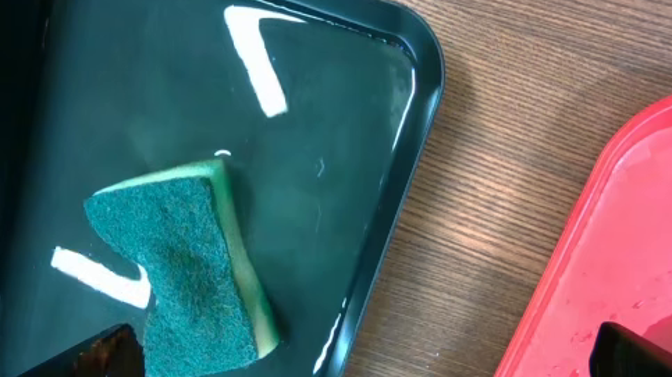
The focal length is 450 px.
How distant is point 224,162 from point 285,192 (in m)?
0.032

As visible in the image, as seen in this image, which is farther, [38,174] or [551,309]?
[38,174]

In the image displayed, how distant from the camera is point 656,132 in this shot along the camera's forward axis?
18.0 centimetres

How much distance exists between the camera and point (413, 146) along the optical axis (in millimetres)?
197

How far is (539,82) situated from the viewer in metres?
0.188

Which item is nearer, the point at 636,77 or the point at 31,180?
the point at 636,77

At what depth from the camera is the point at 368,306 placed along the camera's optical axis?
0.706 feet

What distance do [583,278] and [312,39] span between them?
6.35 inches

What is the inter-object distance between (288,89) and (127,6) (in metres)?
0.082

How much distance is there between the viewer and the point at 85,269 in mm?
234

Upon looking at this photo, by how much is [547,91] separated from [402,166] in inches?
2.76

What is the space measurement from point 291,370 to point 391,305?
0.200ft

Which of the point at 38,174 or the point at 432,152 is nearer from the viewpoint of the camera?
the point at 432,152

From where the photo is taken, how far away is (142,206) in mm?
190

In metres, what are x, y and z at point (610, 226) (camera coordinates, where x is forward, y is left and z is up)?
(0.189, -0.121, -0.017)

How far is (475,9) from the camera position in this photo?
0.188m

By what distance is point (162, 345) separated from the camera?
0.203 m

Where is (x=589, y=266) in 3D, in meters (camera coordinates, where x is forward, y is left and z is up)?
(0.194, -0.114, -0.035)

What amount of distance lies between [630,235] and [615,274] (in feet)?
0.062

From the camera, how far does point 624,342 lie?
0.080 m

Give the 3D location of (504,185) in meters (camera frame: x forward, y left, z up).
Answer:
(0.197, -0.075, 0.001)
